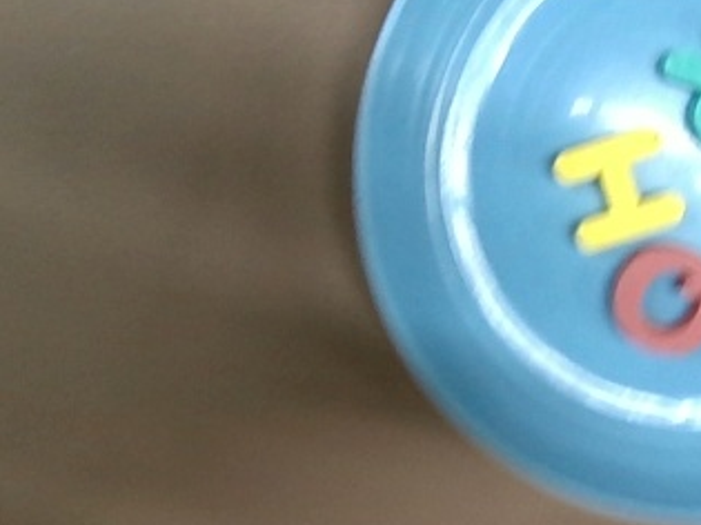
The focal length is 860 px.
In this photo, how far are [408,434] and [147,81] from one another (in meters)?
0.128

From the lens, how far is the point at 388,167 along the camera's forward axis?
0.234 meters

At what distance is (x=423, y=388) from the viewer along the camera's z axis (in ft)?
0.855

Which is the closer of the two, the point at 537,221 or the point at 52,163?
the point at 537,221

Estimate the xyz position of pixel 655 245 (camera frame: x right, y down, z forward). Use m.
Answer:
(0.087, -0.005, 0.236)

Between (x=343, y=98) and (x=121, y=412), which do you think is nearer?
(x=343, y=98)

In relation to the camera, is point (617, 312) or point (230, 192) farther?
point (230, 192)

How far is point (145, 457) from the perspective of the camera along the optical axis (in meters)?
0.278

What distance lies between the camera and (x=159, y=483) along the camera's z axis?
0.279 m

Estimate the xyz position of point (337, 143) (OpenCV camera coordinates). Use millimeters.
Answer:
(-3, -34, 253)

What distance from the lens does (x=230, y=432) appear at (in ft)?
0.895

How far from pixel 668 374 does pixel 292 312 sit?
4.46 inches

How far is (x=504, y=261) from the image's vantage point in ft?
0.800

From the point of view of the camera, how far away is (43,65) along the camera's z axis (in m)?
0.264

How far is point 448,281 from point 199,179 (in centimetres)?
7.9

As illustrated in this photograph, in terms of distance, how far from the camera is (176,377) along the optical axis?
0.894 ft

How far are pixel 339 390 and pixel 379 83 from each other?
0.094 meters

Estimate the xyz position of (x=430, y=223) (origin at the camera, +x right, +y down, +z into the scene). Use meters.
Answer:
(0.023, -0.011, 0.241)

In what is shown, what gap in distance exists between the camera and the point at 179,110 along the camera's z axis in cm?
25.9

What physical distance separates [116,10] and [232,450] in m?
0.133

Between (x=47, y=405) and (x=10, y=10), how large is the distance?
0.116 meters
